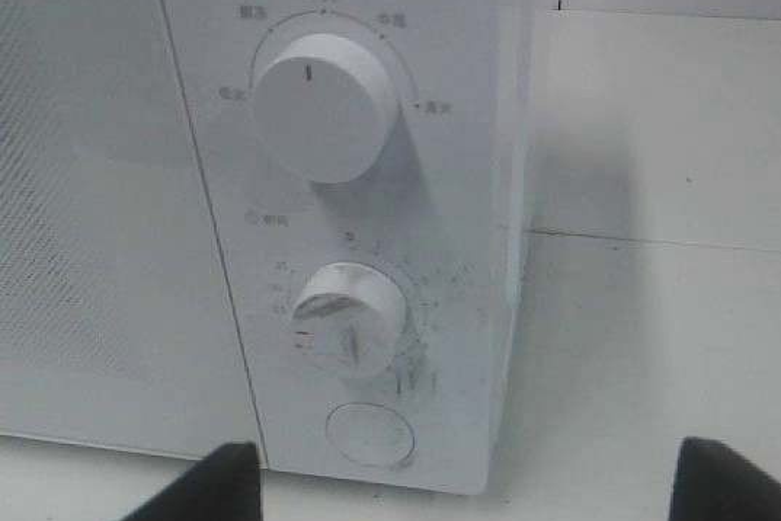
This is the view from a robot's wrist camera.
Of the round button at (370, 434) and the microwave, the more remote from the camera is the round button.
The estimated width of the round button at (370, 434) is 4 centimetres.
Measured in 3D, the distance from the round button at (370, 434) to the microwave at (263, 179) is 11 centimetres.
